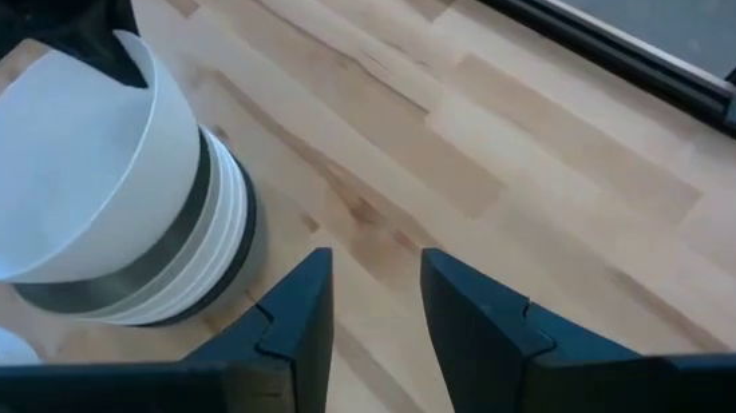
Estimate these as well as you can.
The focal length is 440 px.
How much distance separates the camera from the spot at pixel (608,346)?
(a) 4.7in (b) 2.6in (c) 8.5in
(b)
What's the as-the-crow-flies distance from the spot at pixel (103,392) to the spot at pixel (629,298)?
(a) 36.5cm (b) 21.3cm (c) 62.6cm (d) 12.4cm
(a)
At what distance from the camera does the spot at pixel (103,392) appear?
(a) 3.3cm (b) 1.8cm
(a)
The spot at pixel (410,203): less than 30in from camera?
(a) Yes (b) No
(a)
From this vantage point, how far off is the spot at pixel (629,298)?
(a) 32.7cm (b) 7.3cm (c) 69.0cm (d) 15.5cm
(a)
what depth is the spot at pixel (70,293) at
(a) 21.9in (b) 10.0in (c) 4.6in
(b)
